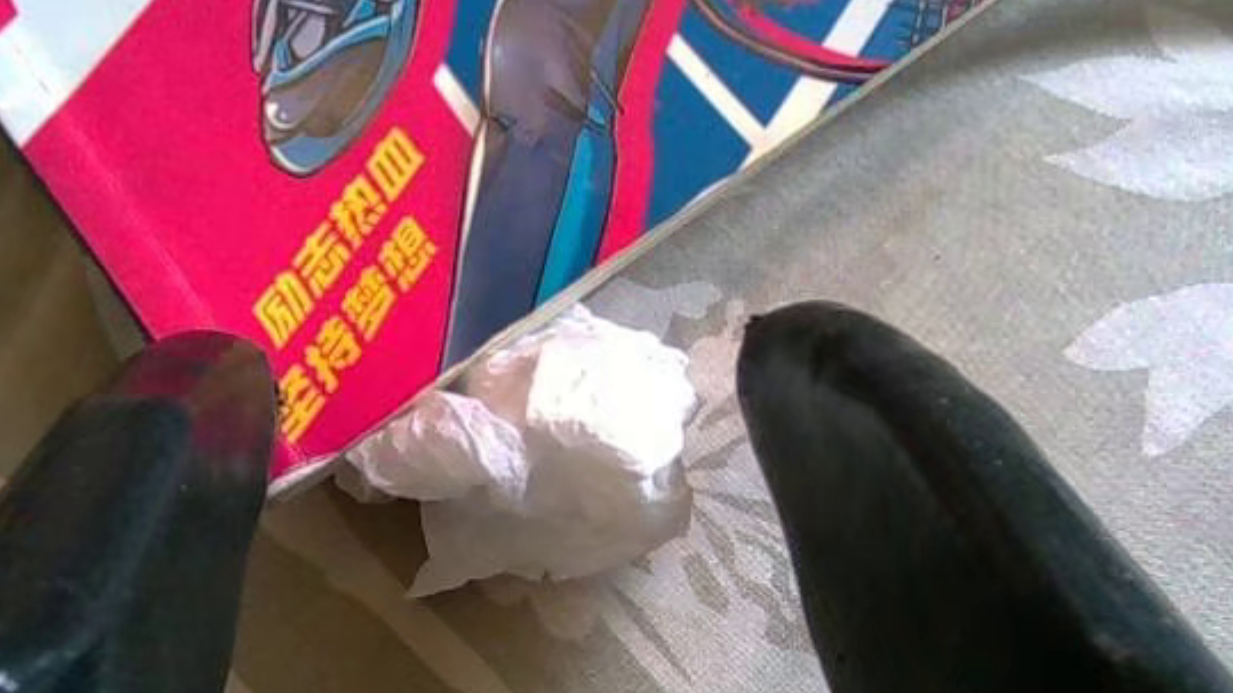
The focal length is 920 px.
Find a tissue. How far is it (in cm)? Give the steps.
Pixel: (545, 474)
Opposite edges: (423, 533), (692, 385)
Size in pixels = √((692 - 423)² + (533 - 385)²) = 307 px
Real size ≈ 3.7 cm
Distance from the camera = focal length · real size / size in pixels = 920 · 3.7 / 307 = 11.1 cm
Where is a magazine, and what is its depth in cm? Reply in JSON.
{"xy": [341, 122], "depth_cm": 10.7}
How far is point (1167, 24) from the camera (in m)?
0.124
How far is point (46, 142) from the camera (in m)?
0.104
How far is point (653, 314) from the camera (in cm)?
12.2
